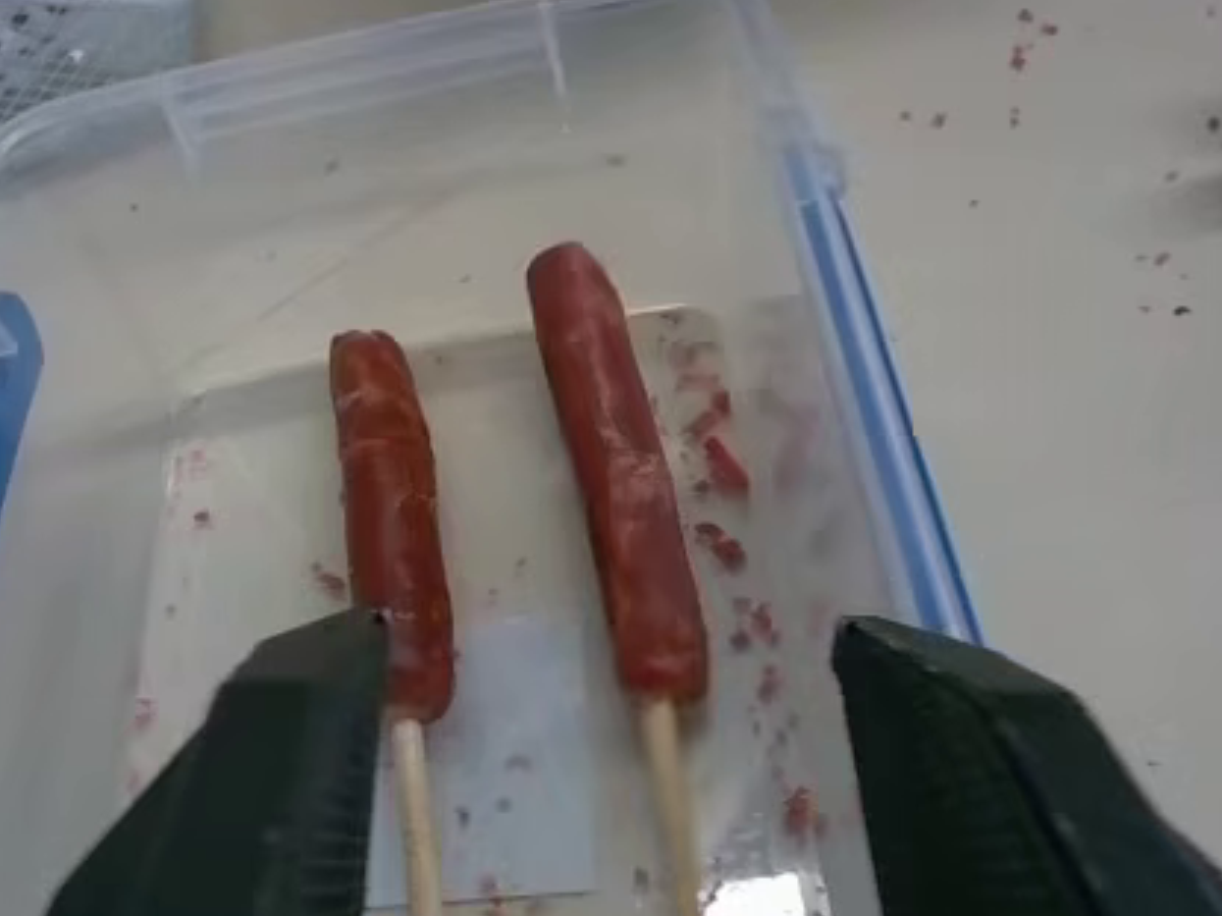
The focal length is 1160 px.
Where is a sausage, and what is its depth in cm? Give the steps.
Position in the image: (649, 599)
Edge pixels: (578, 485), (667, 463)
Apparent size = √((667 - 578)² + (485 - 463)²) = 92 px
Physical size ≈ 1.5 cm
Distance = focal length · physical size / apparent size = 1160 · 1.5 / 92 = 18.9 cm
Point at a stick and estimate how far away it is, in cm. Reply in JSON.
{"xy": [407, 737], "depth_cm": 17.9}
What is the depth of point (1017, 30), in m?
0.259
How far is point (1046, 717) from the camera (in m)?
0.073
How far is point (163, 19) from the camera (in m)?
0.292
